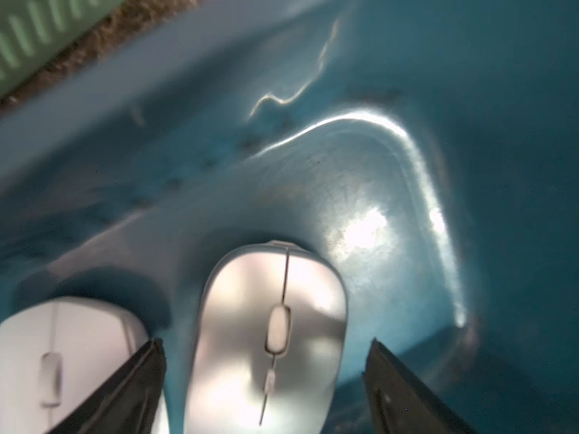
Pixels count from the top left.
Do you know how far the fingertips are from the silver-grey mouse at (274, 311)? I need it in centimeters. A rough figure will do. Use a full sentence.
The distance separating the silver-grey mouse at (274, 311) from the fingertips is 2 centimeters.
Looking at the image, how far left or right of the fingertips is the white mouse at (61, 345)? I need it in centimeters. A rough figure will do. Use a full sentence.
To be in line with the white mouse at (61, 345), the fingertips should slide 8 centimeters left.
